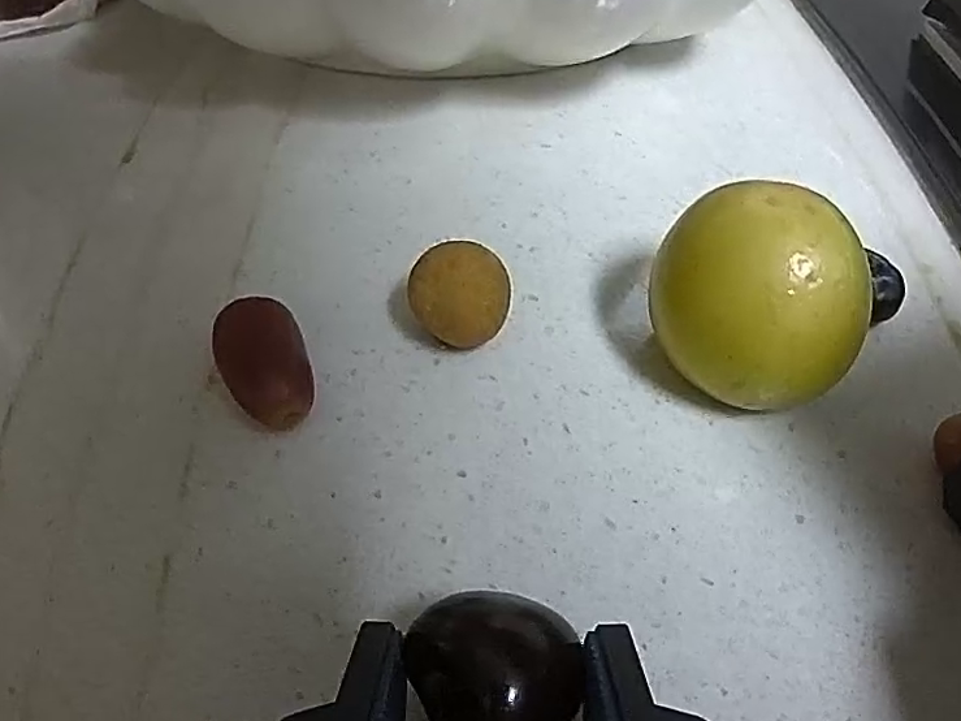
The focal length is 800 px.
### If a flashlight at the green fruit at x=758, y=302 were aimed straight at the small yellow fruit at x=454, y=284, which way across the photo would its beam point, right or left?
Left.

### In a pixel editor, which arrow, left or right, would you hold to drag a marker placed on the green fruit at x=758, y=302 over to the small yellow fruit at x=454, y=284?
Left.

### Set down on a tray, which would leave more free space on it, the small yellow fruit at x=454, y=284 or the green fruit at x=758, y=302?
The small yellow fruit.

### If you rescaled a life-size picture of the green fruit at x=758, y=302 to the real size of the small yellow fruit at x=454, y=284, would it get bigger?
No.

